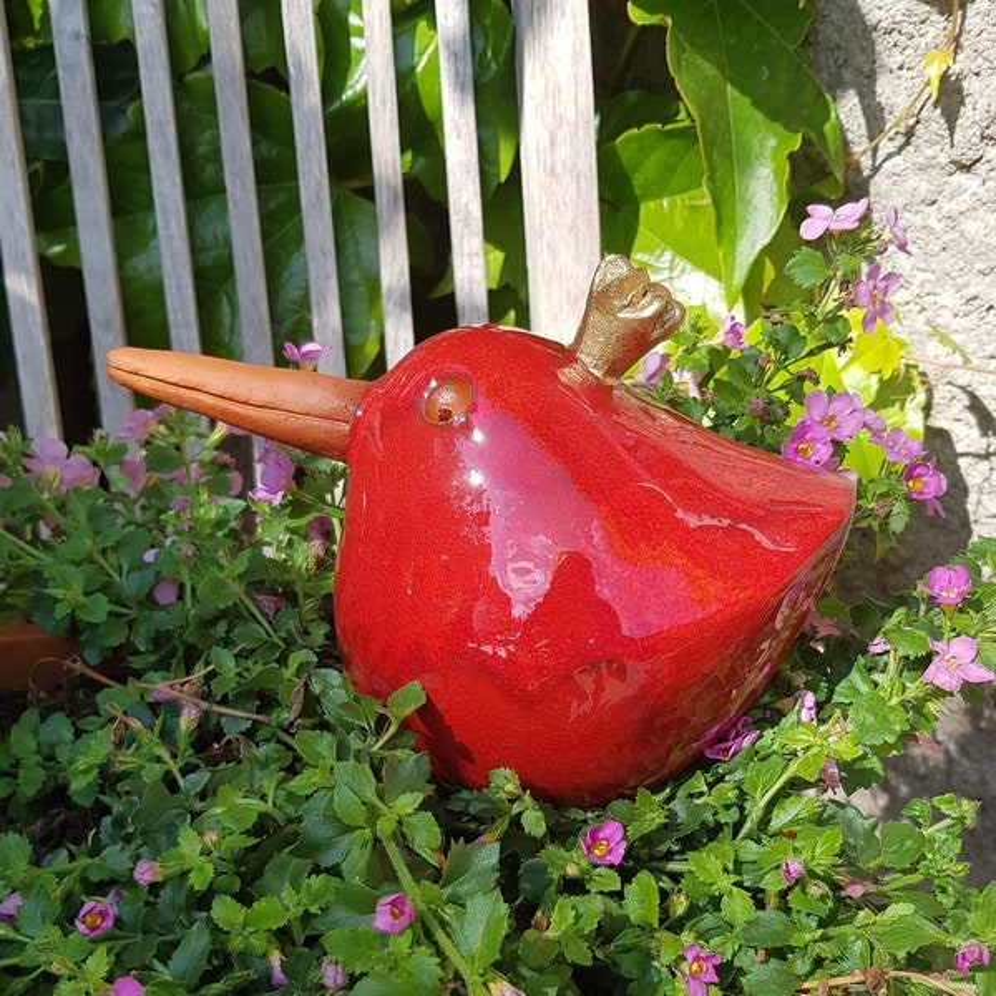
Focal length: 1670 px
the purple flower located at (60, 467) depth (from camera): 21 inches
distance from the small pink flower located at (877, 297) to the plant stem located at (425, 910): 9 inches
the garden decoration figure located at (546, 541) → the green leaf located at (480, 928) length: 4 inches
